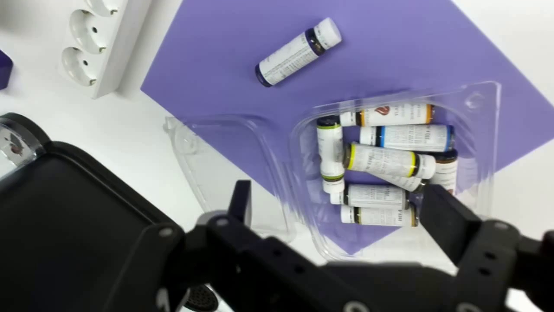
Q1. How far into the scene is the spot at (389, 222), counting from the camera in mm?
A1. about 337 mm

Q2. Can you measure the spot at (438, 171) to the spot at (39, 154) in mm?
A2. about 501 mm

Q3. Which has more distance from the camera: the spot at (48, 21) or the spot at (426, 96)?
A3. the spot at (48, 21)

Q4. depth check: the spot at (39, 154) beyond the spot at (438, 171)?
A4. yep

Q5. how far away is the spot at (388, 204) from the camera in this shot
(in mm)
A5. about 327 mm

